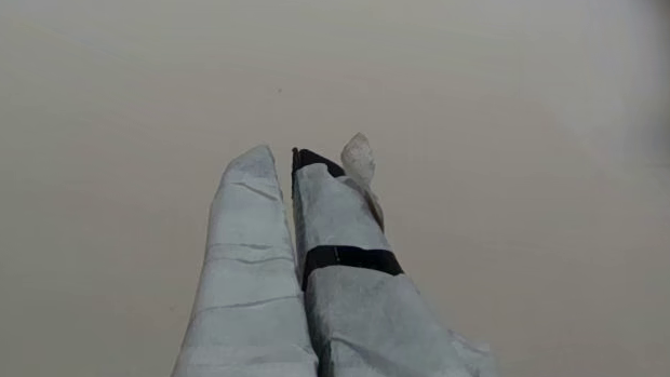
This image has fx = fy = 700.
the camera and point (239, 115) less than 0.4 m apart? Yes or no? yes
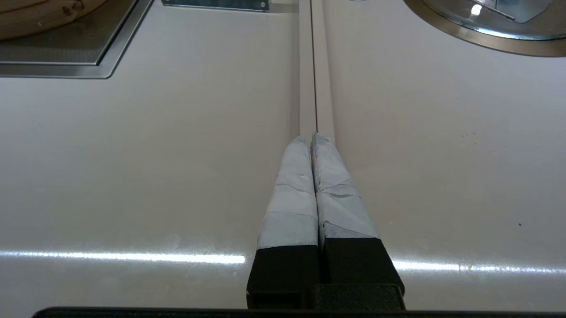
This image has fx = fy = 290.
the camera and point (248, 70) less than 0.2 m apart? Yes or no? no
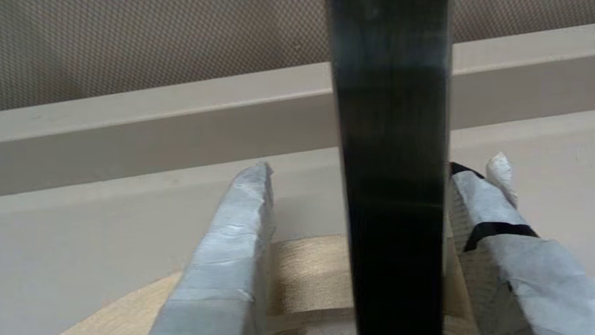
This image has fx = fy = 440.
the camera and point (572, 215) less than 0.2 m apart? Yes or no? yes
